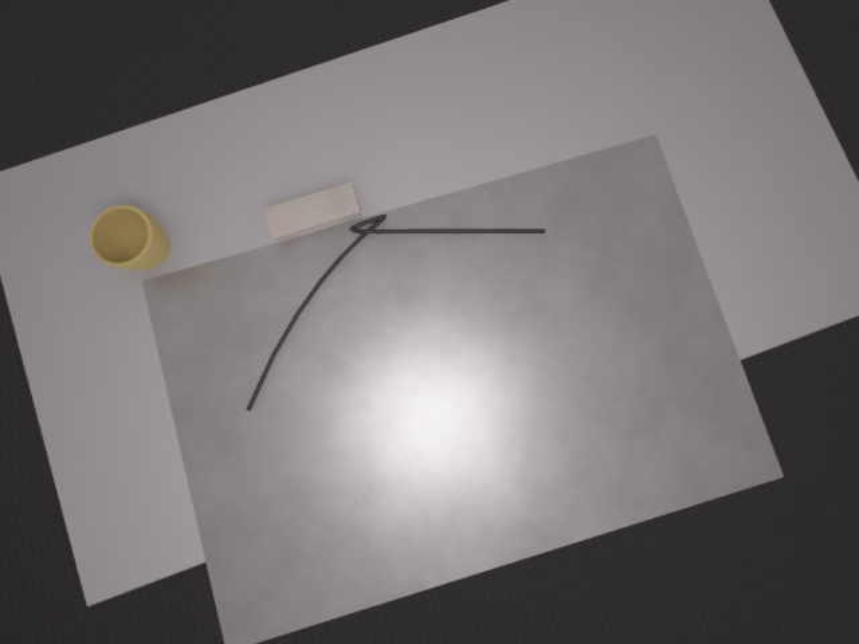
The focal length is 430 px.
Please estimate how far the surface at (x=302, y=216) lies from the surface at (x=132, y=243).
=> 213 mm.
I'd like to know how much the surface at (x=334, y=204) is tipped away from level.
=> 0°.
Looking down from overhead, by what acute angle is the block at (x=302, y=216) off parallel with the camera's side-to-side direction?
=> 18°.
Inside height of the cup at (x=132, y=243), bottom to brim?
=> 46 mm.
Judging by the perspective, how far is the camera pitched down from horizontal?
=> 84°.
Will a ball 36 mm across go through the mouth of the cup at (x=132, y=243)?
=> Yep.
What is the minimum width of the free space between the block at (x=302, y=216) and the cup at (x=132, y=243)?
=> 116 mm.
